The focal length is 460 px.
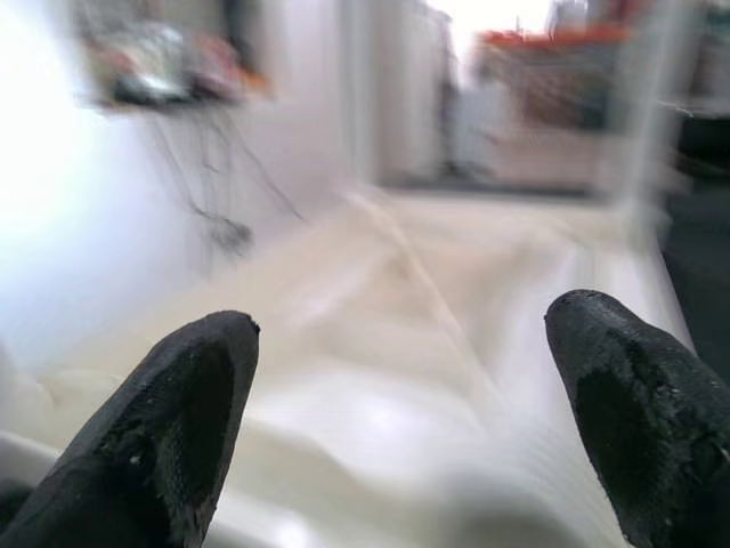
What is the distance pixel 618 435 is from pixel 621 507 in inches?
0.46

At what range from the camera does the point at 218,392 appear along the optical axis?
0.259ft

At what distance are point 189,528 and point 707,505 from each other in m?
0.071

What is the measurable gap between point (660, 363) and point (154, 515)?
75mm

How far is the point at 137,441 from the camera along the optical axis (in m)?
0.061

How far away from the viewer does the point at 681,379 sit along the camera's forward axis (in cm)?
6.5

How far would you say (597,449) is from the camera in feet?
0.266

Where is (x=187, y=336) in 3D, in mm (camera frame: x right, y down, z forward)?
(-30, 11, 80)

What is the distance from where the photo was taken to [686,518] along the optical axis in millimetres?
60

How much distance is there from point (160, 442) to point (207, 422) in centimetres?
1.2

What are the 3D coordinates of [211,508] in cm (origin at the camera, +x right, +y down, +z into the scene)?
(-2.6, 4.0, 7.8)

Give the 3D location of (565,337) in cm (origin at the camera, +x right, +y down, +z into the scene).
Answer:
(4.0, 1.3, 9.2)

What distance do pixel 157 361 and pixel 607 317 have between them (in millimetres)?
76

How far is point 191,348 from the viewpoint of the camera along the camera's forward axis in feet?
0.250

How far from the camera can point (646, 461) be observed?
0.222 feet

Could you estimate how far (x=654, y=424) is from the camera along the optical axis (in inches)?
2.59

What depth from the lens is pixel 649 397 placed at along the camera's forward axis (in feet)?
0.219
